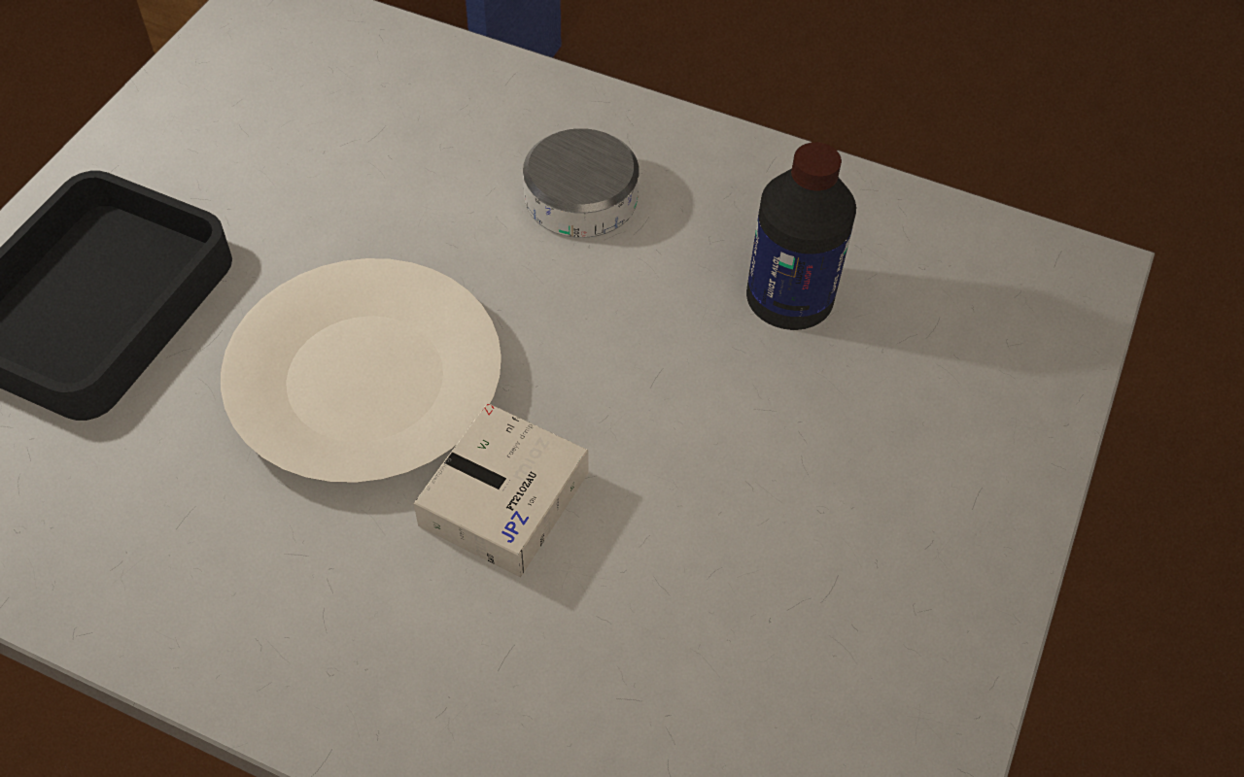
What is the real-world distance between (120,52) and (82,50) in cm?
7.1

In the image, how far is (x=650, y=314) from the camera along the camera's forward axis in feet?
3.046

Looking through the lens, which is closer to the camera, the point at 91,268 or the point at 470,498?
the point at 470,498

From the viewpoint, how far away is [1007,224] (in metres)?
0.986

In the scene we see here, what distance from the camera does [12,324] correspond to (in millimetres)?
905

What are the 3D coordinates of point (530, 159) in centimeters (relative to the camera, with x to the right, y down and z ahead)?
(-6.7, -16.7, 96.4)

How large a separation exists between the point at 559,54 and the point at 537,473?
179.9 centimetres

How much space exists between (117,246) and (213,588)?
0.293 m

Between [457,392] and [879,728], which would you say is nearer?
[879,728]

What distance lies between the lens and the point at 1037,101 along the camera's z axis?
8.000 ft

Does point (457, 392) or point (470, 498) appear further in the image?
point (457, 392)

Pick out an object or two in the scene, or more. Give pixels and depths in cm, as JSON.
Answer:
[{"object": "can", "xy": [580, 183], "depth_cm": 95.2}, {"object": "plate", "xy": [360, 370], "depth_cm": 88.9}]

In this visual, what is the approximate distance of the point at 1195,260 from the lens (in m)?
2.221

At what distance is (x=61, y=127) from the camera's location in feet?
7.666

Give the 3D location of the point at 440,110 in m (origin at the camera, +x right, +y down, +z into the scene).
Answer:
(-0.143, -0.220, 1.042)

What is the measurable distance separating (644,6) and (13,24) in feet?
3.923

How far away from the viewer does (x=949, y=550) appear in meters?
0.825

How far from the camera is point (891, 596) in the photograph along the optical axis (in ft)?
2.643
